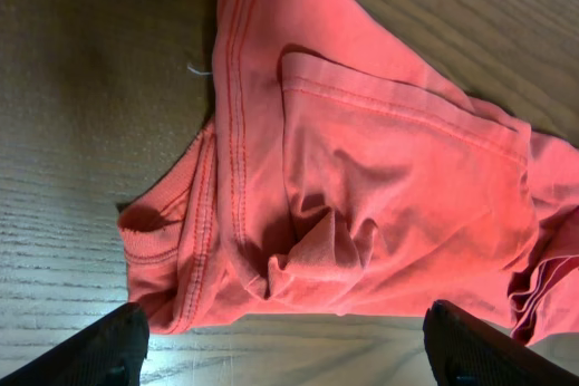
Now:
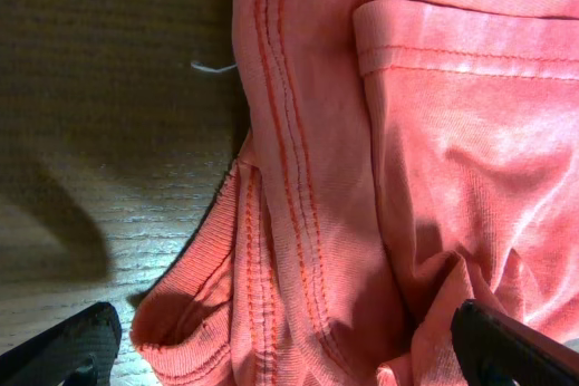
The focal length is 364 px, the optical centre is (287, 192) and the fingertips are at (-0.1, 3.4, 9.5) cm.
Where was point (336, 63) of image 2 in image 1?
[268, 82]
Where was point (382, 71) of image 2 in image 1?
[295, 91]
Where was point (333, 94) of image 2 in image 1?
[264, 98]
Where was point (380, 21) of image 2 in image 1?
[297, 64]
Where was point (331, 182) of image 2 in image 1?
[257, 147]
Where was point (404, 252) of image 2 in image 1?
[297, 201]
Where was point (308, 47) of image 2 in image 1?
[253, 70]
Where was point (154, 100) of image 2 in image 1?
[160, 84]
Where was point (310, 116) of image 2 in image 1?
[249, 108]
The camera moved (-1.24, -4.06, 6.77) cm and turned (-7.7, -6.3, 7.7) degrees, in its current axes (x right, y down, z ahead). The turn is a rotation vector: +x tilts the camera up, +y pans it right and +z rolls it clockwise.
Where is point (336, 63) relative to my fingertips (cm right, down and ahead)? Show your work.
Match in image 1: (268, 82)
Lens distortion: small
Corrected for the turn = (268, 82) rotated by (7.7, 6.3, -7.7) degrees = (289, 27)
Parallax in x = 289 - 336 = -47 px
Pixels from centre = 289 - 287 = 2 px
Depth = (focal length × move right - pixels from centre × move ahead) / parallax = (364 × (-1.24) - 2 × 6.77) / (-47) = (-451.36 - 13.54) / (-47) = -464.9 / (-47) = 9.9 cm
Right of the camera = (x - centre x) × depth / focal length = (336 - 287) × 9.9 / 364 = 1.3 cm
Down from the camera = (y - centre y) × depth / focal length = (63 - 192) × 9.9 / 364 = -3.5 cm
Offset = (right, down, depth) - fingertips = (1.3, -3.5, 9.9) - (-0.1, 3.4, 9.5) = (1.4, -6.9, 0.4) cm
Between the fingers? no
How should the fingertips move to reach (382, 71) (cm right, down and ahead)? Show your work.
Match in image 1: (295, 91)
Lens distortion: small
Corrected for the turn = (295, 91) rotated by (7.7, 6.3, -7.7) degrees = (319, 32)
Parallax in x = 319 - 382 = -63 px
Pixels from centre = 319 - 287 = 32 px
Depth = (focal length × move right - pixels from centre × move ahead) / parallax = (364 × (-1.24) - 32 × 6.77) / (-63) = (-451.36 - 216.64) / (-63) = -668 / (-63) = 10.6 cm
Right of the camera = (x - centre x) × depth / focal length = (382 - 287) × 10.6 / 364 = 2.8 cm
Down from the camera = (y - centre y) × depth / focal length = (71 - 192) × 10.6 / 364 = -3.5 cm
Offset = (right, down, depth) - fingertips = (2.8, -3.5, 10.6) - (-0.1, 3.4, 9.5) = (2.9, -6.9, 1.1) cm
Between the fingers? no
